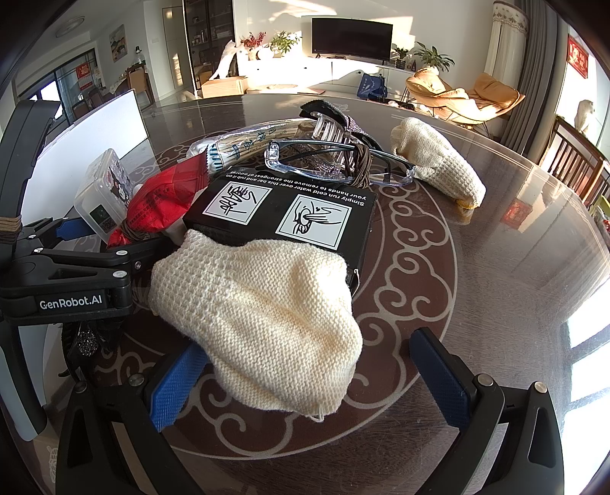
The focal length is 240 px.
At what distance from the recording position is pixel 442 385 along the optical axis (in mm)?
71

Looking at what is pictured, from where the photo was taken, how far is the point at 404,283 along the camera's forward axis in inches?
5.20

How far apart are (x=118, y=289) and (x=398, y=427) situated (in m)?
0.143

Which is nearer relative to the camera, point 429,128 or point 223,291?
point 223,291

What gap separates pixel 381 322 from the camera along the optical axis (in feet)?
0.388

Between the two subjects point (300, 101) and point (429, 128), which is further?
point (300, 101)

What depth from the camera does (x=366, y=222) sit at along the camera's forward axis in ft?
0.369

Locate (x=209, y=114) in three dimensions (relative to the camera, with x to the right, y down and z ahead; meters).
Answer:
(-0.177, -0.258, 0.329)

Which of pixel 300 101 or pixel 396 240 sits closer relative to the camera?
pixel 396 240

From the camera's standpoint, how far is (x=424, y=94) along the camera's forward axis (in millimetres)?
1150

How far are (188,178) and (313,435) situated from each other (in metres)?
0.141

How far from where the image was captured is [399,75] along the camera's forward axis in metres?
1.704

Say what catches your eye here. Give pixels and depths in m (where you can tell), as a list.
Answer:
- black box (282, 209): 0.117 m
- table (515, 274)

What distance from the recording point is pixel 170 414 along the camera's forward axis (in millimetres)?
61

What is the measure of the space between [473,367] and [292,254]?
0.388 ft

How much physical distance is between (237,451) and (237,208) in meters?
0.124

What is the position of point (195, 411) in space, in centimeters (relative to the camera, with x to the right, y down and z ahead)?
(-5.7, 7.4, 8.8)

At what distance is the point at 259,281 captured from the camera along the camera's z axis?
0.081 metres
